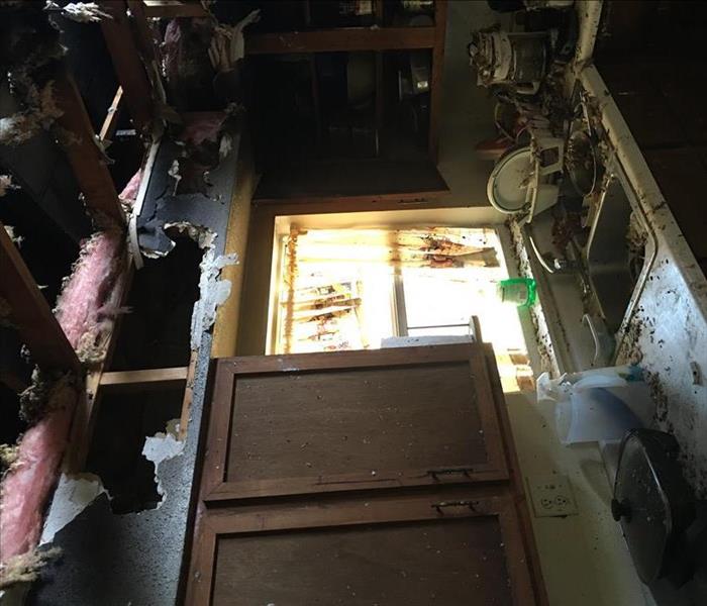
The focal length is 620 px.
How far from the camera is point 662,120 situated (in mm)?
1966

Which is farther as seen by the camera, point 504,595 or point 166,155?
point 166,155

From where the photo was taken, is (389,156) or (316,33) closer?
(316,33)

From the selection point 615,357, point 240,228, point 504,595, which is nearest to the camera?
point 504,595

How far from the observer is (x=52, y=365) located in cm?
174

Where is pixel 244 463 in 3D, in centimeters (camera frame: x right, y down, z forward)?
(-29, 42, 164)

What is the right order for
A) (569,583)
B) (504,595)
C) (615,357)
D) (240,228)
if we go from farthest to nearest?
(240,228) → (615,357) → (569,583) → (504,595)

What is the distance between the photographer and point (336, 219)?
8.98 feet

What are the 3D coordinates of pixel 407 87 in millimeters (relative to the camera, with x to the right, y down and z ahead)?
(233, -929, 2674)

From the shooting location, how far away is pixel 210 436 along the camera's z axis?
1687 mm

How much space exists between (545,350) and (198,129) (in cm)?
157

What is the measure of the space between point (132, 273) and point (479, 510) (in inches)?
53.9

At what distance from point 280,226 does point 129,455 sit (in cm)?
111

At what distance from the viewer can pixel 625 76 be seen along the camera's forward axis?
6.98 ft

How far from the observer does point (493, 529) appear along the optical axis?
1537 millimetres

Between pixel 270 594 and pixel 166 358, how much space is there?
49.0 inches

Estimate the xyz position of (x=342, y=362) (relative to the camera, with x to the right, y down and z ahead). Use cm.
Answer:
(-3, 17, 180)

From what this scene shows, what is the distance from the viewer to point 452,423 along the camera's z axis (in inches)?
66.7

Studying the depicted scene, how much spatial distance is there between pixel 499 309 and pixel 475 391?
86 centimetres

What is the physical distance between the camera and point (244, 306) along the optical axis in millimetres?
2346

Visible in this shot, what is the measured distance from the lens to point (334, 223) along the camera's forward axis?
2764 mm

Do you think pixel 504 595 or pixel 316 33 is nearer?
pixel 504 595

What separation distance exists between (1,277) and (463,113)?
2232mm
